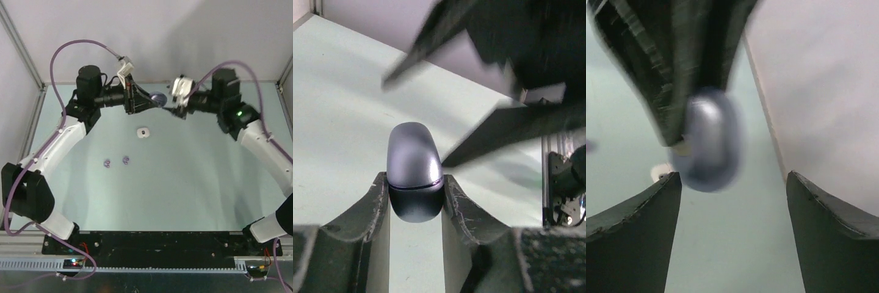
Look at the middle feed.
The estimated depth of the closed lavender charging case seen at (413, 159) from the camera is 12 centimetres.
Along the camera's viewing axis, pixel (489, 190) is 56 centimetres out.
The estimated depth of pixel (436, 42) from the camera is 14 centimetres.
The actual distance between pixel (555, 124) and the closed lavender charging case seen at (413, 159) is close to 9 centimetres.
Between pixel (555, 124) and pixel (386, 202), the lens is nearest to pixel (386, 202).
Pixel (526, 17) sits 15 centimetres from the camera.
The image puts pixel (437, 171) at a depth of 12 centimetres.
